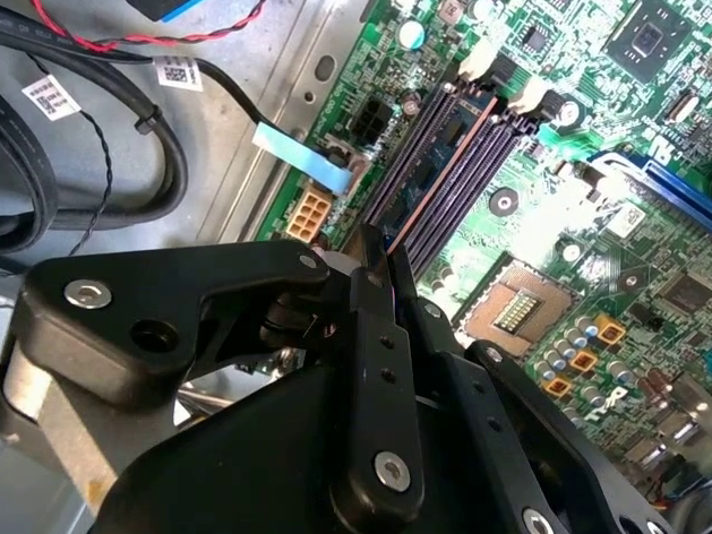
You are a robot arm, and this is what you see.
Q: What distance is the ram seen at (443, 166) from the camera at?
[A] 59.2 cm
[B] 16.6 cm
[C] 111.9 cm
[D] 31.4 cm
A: B
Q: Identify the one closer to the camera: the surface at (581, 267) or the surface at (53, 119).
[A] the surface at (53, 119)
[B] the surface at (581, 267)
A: A
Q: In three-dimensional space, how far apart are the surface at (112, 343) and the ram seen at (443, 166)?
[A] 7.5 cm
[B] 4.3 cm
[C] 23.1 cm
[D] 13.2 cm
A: D
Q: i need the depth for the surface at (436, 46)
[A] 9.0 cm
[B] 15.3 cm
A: B
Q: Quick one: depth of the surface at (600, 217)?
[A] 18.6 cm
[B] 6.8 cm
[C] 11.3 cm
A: A
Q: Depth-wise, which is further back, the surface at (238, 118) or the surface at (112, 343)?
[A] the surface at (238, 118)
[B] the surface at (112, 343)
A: A
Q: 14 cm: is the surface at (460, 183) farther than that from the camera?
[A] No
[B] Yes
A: B
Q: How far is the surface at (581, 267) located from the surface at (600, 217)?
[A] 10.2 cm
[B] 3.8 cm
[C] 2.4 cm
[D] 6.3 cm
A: C
